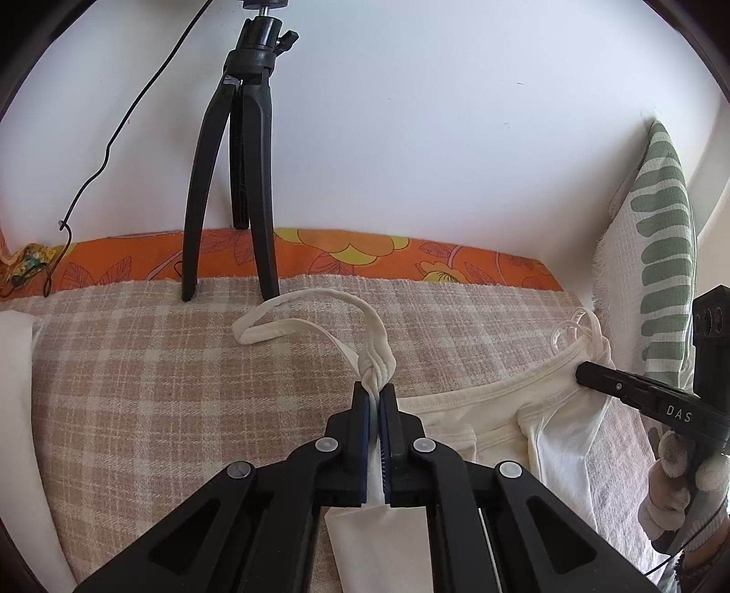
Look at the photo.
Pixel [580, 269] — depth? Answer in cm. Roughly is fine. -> ~47cm
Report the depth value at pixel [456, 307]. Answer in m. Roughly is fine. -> ~0.27m
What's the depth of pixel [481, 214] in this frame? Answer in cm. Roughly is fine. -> ~33cm
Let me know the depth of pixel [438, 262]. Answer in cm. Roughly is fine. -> ~32cm
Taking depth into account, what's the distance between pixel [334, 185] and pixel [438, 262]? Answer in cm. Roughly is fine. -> ~15cm
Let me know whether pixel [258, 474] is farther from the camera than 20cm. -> no
